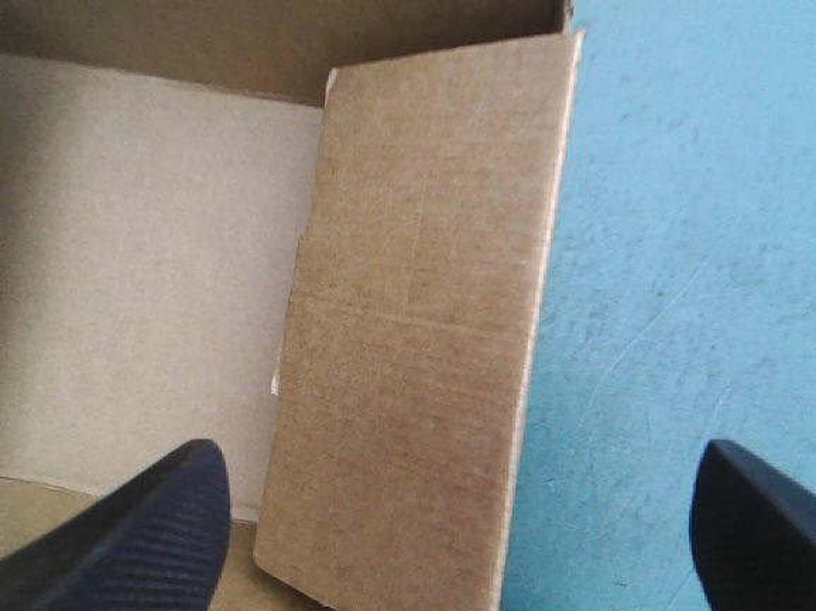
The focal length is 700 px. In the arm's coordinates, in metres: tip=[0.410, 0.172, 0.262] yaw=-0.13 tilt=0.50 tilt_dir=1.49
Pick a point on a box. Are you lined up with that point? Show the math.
Box: pixel (158, 189)
Going straight down, the gripper lands at: (460, 457)
Error right in the image ~ -0.131 m
Error up in the image ~ 0.104 m
Image right, in the arm's axes = (cos(yaw), sin(yaw)) = (cos(-0.13), sin(-0.13)) = (0.992, -0.130)
Image up, in the arm's axes = (-sin(yaw), cos(yaw)) = (0.130, 0.992)
Move = error right * image right + error up * image up = -0.131 * (0.992, -0.130) + 0.104 * (0.130, 0.992) = (-0.116, 0.120) m
New position = tip + move = (0.410, 0.172) + (-0.116, 0.120) = (0.294, 0.292) m
Distance to move = sqrt((-0.116)**2 + 0.120**2) = 0.167 m
Lined up (within 0.02 m)? 0.167 >= 0.02, so no
